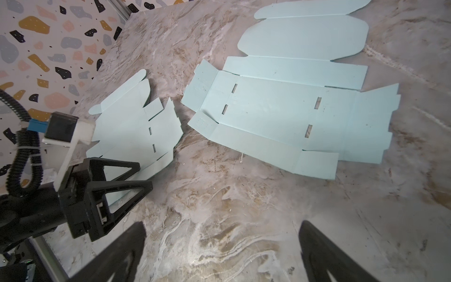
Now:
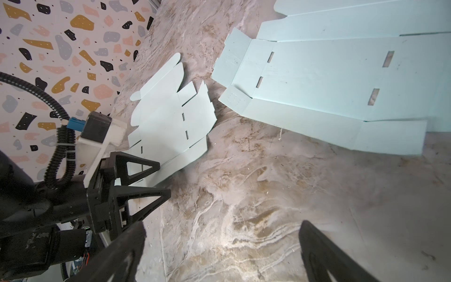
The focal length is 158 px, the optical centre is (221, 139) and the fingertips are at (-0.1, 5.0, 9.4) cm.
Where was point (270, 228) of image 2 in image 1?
[232, 243]
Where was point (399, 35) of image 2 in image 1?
[324, 86]
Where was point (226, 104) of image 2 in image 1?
[195, 128]
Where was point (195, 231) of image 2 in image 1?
[162, 252]
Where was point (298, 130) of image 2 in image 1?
[254, 155]
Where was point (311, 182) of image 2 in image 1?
[265, 199]
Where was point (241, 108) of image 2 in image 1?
[208, 132]
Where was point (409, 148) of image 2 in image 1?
[327, 173]
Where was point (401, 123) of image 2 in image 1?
[324, 153]
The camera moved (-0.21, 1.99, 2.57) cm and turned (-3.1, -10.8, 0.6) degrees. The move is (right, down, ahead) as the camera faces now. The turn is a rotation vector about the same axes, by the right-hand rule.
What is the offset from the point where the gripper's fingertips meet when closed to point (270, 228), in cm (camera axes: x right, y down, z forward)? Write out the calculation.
Match in image 1: (232, 243)
Lens distortion: small
Without the rotation = (232, 243) rotated by (3.1, 10.8, -0.6) degrees = (263, 234)
Shift in x = 263 - 270 = -7 px, too small to triangulate
Depth by eye ≈ 19.2 cm
Right of the camera ≈ 5.9 cm
Down from the camera ≈ 10.2 cm
Offset = (right, down, depth) - fingertips = (5.9, 10.2, 19.2) - (-0.1, 5.0, 9.4) = (6.0, 5.2, 9.8) cm
Between the fingers? no
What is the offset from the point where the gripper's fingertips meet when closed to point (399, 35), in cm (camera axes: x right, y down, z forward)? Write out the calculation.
Match in image 1: (324, 86)
Lens distortion: small
Without the rotation = (324, 86) rotated by (3.1, 10.8, -0.6) degrees = (375, 65)
Shift in y = 65 - 35 = 30 px
Pixels from centre = 65 - 139 = -74 px
Depth = (focal length · move down - pixels from centre · move ahead) / shift = (158 · 1.99 - (-74) · 2.57) / 30 = (314.42 - (-190.18)) / 30 = 504.6 / 30 = 16.8 cm
Right of the camera ≈ 18.9 cm
Down from the camera ≈ -10.4 cm
Offset = (right, down, depth) - fingertips = (18.9, -10.4, 16.8) - (-0.1, 5.0, 9.4) = (19.0, -15.4, 7.4) cm
Between the fingers? no
